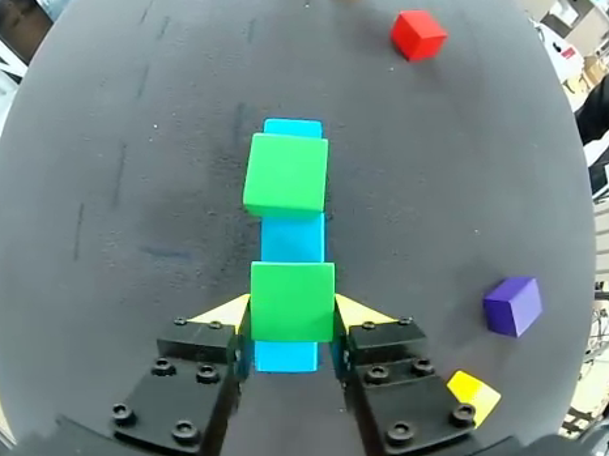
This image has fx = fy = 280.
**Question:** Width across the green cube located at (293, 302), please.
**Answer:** 3 centimetres

